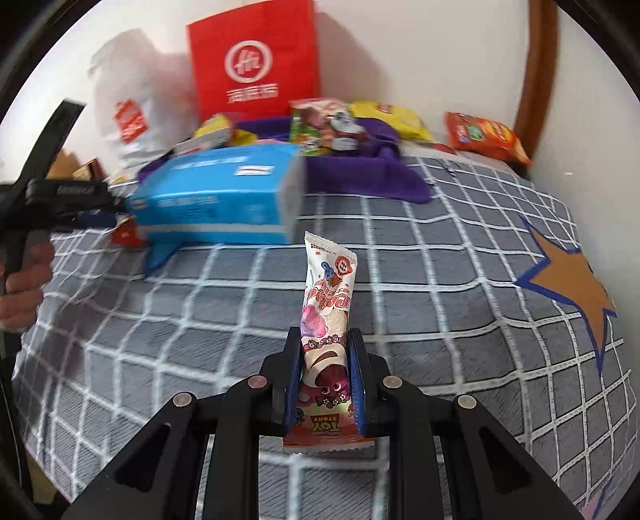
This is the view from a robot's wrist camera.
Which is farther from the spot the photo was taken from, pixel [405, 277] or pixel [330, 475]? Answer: Pixel [405, 277] is more distant.
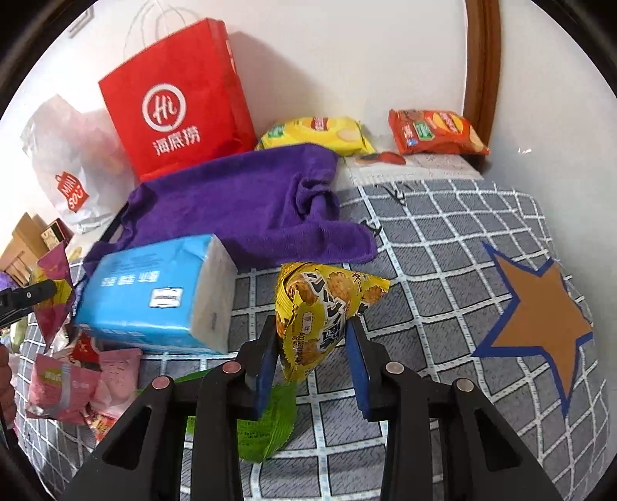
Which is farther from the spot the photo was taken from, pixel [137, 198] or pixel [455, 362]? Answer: Pixel [137, 198] is more distant.
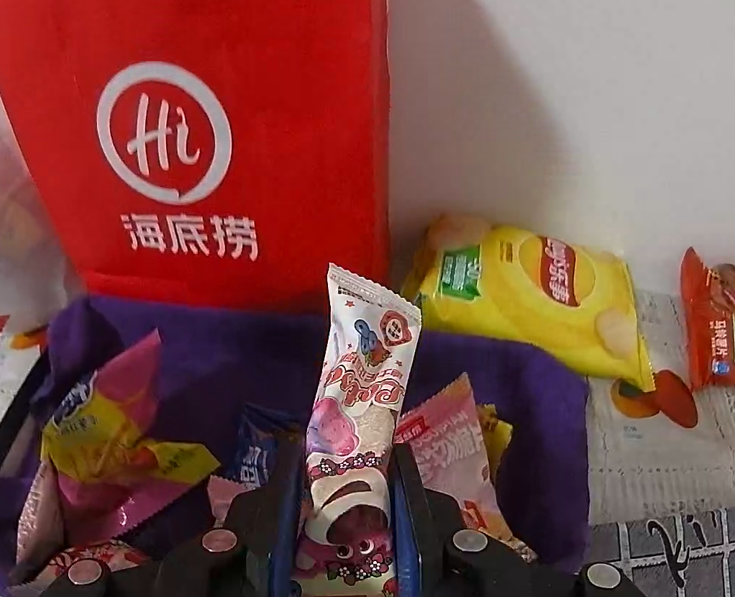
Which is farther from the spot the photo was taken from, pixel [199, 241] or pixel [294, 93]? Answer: Pixel [199, 241] is more distant.
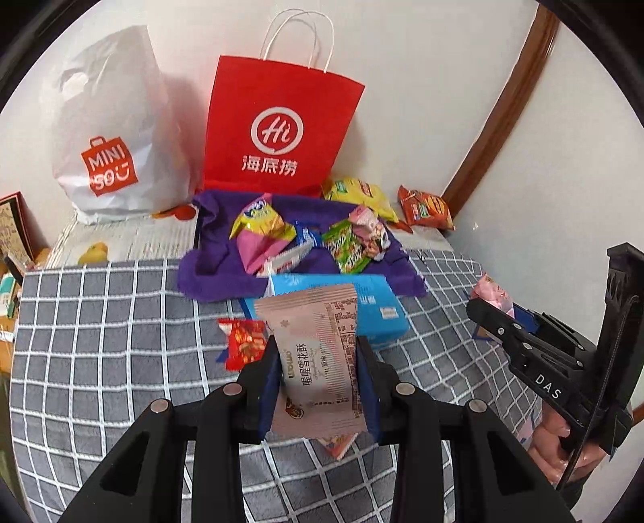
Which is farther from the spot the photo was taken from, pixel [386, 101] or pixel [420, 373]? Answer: Pixel [386, 101] is more distant.
